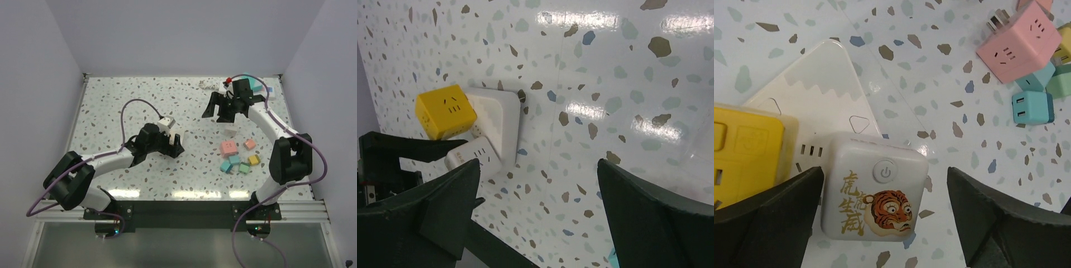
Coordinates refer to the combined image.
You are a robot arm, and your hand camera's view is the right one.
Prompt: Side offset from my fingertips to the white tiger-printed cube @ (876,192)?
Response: 3 mm left

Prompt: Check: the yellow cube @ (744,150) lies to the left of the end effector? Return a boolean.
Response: true

